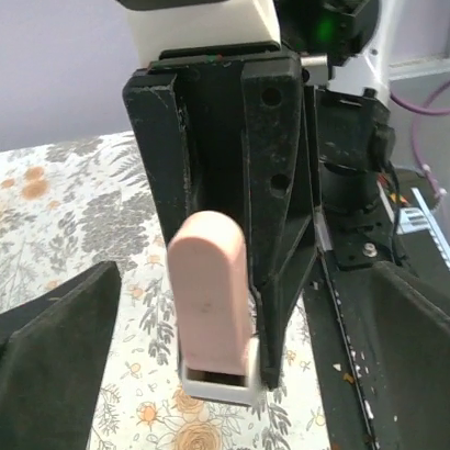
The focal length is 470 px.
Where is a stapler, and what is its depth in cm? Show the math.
Pixel: (210, 306)
Endpoints: (176, 315), (250, 305)
Size in the image = sqrt((250 - 176)^2 + (315 - 305)^2) = 75 px
True size ≈ 2.5 cm
Distance from the camera = focal length * true size / size in the image = 470 * 2.5 / 75 = 15.7 cm
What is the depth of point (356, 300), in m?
0.47
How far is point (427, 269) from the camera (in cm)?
47.8
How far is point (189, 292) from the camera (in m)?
0.15
